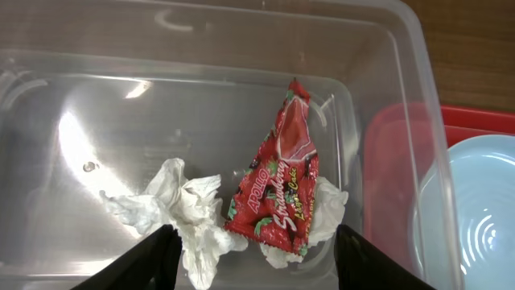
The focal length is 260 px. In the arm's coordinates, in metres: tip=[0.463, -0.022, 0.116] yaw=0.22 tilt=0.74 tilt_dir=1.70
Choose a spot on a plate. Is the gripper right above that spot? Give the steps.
Plate: at (481, 156)
Where the gripper would land: (246, 231)
Offset right in the picture: about 0.222 m
Offset up in the picture: about 0.067 m
Picture right, in the arm's axes = (cos(yaw), sin(yaw)) = (cos(0.22), sin(0.22)) = (0.976, 0.218)
Picture up, in the arm's axes = (-sin(yaw), cos(yaw)) = (-0.218, 0.976)
Move = offset right * picture right + offset up * picture up = 0.222 * (0.976, 0.218) + 0.067 * (-0.218, 0.976) = (0.202, 0.114) m
New position = tip + move = (0.463, -0.022) + (0.202, 0.114) = (0.665, 0.092) m
Length of the move = sqrt(0.202^2 + 0.114^2) = 0.232 m
Lined up (within 0.02 m)? 0.232 >= 0.02, so no
